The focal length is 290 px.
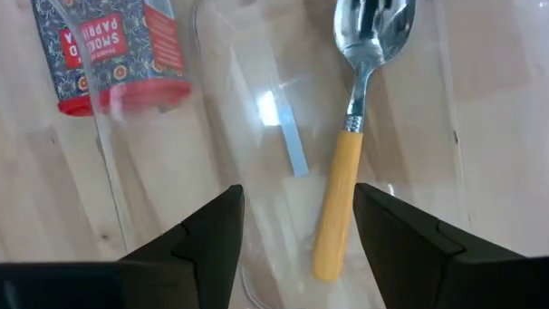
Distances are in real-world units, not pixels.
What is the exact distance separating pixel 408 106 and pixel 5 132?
293 millimetres

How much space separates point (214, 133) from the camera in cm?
19.5

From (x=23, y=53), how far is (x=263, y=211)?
211mm

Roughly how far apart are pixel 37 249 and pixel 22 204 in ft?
0.13

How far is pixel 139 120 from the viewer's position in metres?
0.20

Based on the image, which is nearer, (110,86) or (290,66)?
(110,86)

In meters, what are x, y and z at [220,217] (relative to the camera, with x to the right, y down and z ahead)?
(-0.014, 0.017, 0.079)

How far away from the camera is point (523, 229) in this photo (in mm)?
165

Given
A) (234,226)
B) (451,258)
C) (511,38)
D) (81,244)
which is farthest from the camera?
(81,244)

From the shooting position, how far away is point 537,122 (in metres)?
0.16

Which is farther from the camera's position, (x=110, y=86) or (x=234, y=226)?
(x=110, y=86)

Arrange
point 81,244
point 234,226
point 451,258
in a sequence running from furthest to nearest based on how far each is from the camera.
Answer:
point 81,244 > point 234,226 > point 451,258

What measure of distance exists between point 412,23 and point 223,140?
13.2 cm

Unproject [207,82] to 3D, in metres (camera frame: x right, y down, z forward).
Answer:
(-0.044, -0.047, 0.191)

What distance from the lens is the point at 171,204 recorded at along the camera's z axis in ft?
0.68

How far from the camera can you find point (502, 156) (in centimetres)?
16.2

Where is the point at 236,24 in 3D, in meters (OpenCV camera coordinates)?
(-0.023, -0.080, 0.182)

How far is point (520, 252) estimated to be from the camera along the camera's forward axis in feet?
0.55

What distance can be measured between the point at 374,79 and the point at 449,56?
4.2 cm

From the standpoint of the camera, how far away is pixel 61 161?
8.77 inches

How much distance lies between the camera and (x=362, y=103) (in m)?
0.17

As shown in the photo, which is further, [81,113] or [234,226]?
[81,113]

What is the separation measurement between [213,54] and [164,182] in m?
0.09
